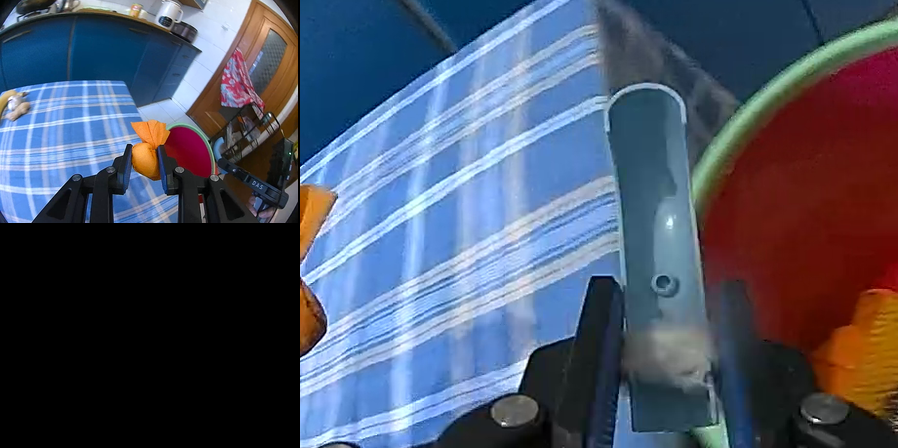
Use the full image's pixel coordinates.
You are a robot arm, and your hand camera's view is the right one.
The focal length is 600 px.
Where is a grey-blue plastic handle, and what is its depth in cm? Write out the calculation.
Pixel: (659, 239)
Opposite edges: (643, 83), (676, 432)
Size in the image = √((676 − 643)² + (432 − 83)²) = 351 px
Actual size ≈ 7.3 cm
Depth = focal length × actual size / size in the image = 600 × 7.3 / 351 = 12.5 cm
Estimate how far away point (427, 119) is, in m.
0.450
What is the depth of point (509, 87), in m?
0.415
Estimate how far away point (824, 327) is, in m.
0.419
